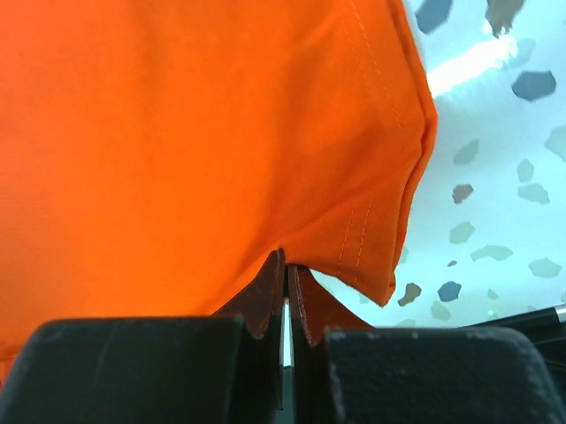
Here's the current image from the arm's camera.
| farther item, the spot at column 183, row 115 vs the spot at column 211, row 305 | the spot at column 211, row 305 |
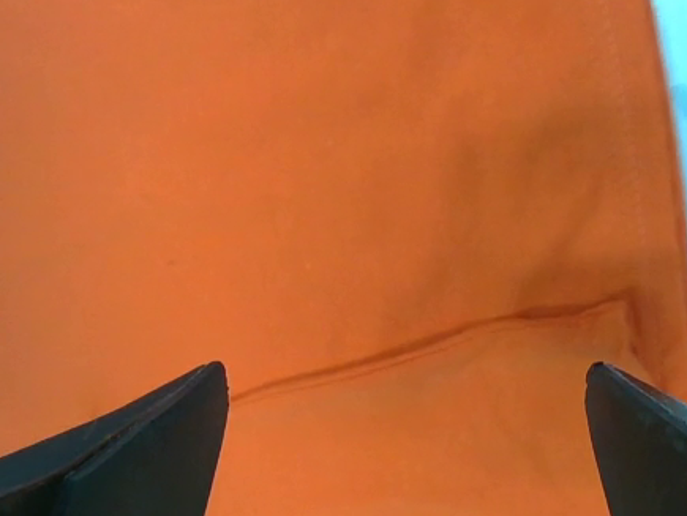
| farther item, the spot at column 229, row 190 vs the spot at column 604, row 215 | the spot at column 229, row 190 |
